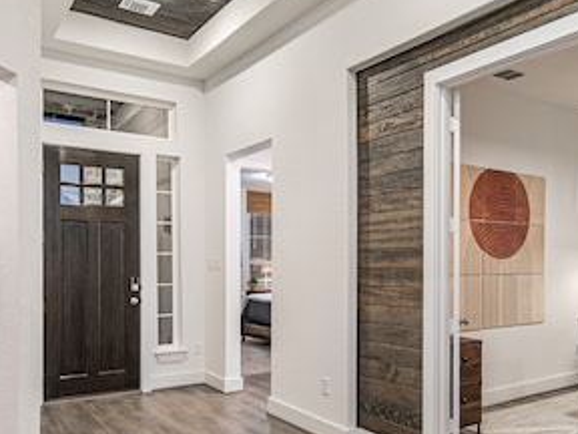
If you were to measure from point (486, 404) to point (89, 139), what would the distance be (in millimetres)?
4358

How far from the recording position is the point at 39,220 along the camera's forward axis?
11.5 ft

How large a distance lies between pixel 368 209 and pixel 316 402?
1.49 meters

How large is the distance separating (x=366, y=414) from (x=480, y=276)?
73.0 inches

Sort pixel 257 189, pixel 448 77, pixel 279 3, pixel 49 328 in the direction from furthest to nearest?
pixel 257 189, pixel 49 328, pixel 279 3, pixel 448 77

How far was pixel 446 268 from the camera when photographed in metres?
3.24

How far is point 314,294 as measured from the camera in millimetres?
4152

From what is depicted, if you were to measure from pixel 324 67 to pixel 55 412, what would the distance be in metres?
3.56

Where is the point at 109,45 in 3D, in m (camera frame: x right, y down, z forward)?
(-1.58, -1.49, 5.23)

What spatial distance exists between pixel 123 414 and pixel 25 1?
310 cm

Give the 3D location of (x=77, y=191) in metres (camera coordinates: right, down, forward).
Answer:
(-1.94, -0.20, 5.32)

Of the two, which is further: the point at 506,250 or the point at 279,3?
the point at 506,250

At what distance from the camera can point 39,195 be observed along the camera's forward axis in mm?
3478

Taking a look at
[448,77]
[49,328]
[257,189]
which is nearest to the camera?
[448,77]

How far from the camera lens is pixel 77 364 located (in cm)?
515

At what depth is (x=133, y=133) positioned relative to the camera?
5698mm

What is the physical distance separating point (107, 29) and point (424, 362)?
13.2 ft

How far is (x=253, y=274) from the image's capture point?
33.1 ft

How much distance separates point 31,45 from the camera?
3.45 metres

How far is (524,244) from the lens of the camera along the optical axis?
5224mm

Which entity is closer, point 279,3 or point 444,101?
point 444,101

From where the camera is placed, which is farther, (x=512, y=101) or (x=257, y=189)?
(x=257, y=189)

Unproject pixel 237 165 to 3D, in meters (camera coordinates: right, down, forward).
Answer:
(-0.48, -0.47, 5.53)
